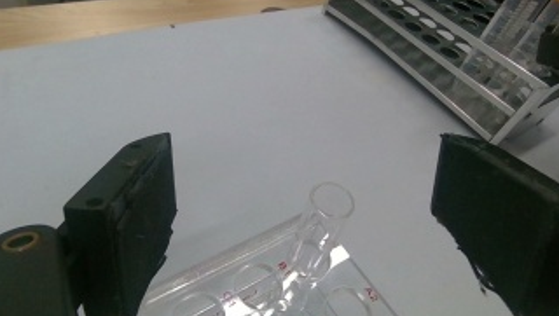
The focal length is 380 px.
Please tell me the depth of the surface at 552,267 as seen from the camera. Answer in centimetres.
It's roughly 7.0 centimetres from the lens.

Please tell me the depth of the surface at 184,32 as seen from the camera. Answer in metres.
0.362 metres from the camera.

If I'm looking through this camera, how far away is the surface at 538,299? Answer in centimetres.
7.2 centimetres or so.

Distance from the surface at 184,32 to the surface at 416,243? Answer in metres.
About 0.277 metres.

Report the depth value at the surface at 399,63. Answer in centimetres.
The depth is 38.5 centimetres.

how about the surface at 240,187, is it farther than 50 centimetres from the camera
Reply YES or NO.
NO

